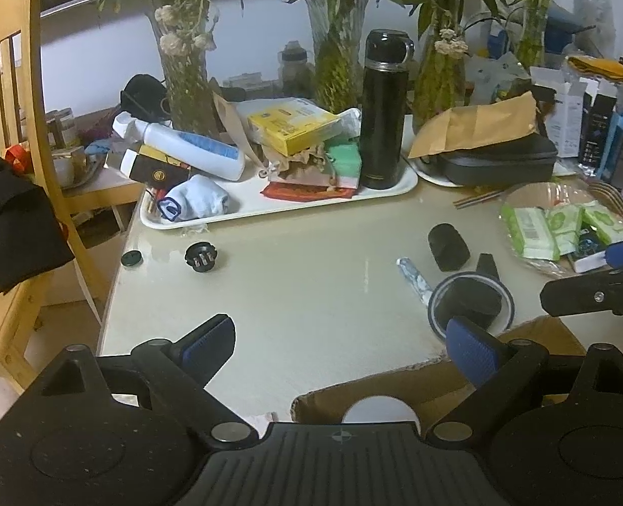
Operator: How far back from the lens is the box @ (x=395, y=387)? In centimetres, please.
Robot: 27 centimetres.
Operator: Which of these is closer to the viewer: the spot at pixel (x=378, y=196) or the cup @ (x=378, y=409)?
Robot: The cup @ (x=378, y=409).
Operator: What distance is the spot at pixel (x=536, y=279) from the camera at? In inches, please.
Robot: 16 inches.
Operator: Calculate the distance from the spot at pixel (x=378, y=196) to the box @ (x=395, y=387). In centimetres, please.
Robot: 33 centimetres.
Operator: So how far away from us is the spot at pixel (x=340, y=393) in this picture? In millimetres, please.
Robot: 253 millimetres.
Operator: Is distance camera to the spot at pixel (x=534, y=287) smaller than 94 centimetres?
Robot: Yes.
